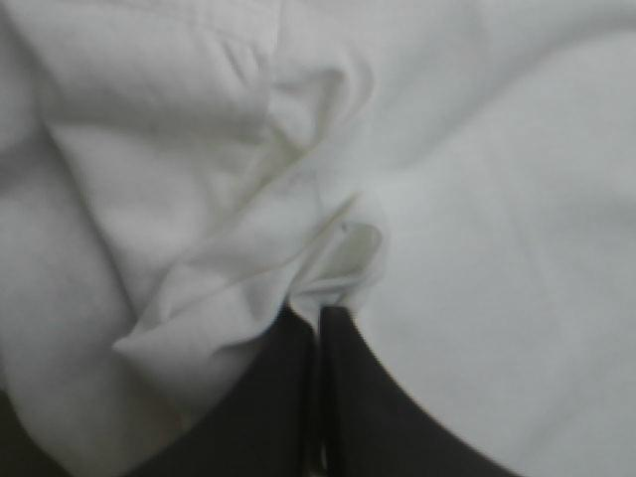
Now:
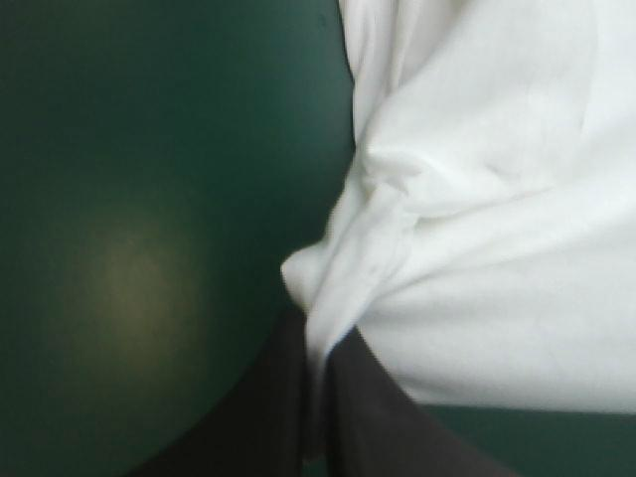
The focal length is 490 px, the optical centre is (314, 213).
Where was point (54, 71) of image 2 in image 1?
out of view
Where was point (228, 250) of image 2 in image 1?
out of view
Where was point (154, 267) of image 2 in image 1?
out of view
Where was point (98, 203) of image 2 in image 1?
out of view
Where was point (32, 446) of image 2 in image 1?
out of view
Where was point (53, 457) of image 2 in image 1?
out of view
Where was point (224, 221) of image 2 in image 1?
out of view
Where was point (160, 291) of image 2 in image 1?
out of view
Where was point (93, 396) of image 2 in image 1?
out of view
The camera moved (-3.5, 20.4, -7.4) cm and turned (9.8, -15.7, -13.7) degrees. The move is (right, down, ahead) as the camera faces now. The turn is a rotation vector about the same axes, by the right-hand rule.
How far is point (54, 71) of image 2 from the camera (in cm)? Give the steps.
Same point in image 1: out of view, so can't triangulate
Depth ≈ 19.7 cm
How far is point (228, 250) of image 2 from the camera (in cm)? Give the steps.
Same point in image 1: out of view, so can't triangulate
Depth ≈ 20.0 cm
